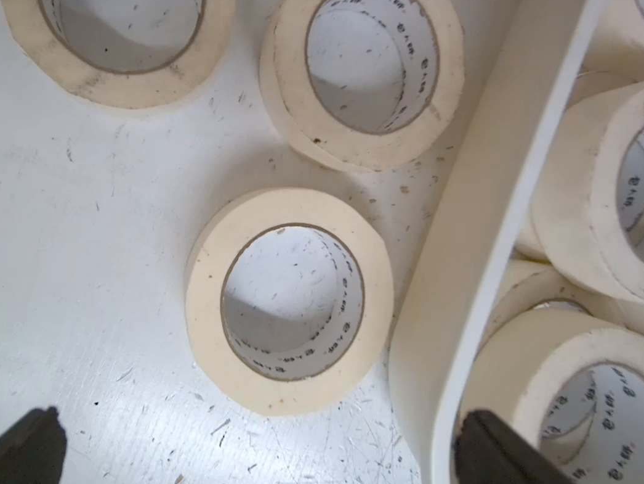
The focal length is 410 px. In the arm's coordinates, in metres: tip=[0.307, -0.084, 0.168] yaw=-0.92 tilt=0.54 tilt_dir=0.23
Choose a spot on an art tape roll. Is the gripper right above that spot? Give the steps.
Art tape roll: pixel (290, 299)
Spot straight below the gripper: (205, 307)
Error right in the picture ≈ 0.057 m
Error up in the picture ≈ -0.007 m
Picture right, in the arm's axes = (cos(yaw), sin(yaw)) = (cos(-0.92), sin(-0.92)) = (0.606, -0.796)
Picture up, in the arm's axes = (-sin(yaw), cos(yaw)) = (0.796, 0.606)
Move = error right * picture right + error up * picture up = 0.057 * (0.606, -0.796) + (-0.007) * (0.796, 0.606) = (0.029, -0.050) m
Target = tip + move = (0.307, -0.084) + (0.029, -0.050) = (0.336, -0.134) m
Length of the move = sqrt(0.029^2 + (-0.050)^2) = 0.058 m
Lined up (within 0.02 m)? 0.058 >= 0.02, so no
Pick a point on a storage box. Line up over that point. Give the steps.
Storage box: pixel (503, 212)
Spot straight below the gripper: (205, 307)
Error right in the picture ≈ 0.126 m
Error up in the picture ≈ 0.045 m
Picture right, in the arm's axes = (cos(yaw), sin(yaw)) = (cos(-0.92), sin(-0.92)) = (0.606, -0.796)
Picture up, in the arm's axes = (-sin(yaw), cos(yaw)) = (0.796, 0.606)
Move = error right * picture right + error up * picture up = 0.126 * (0.606, -0.796) + 0.045 * (0.796, 0.606) = (0.112, -0.073) m
Target = tip + move = (0.307, -0.084) + (0.112, -0.073) = (0.419, -0.157) m
Length of the move = sqrt(0.112^2 + (-0.073)^2) = 0.134 m
Lined up before moving (within 0.02 m)? 0.134 >= 0.02, so no
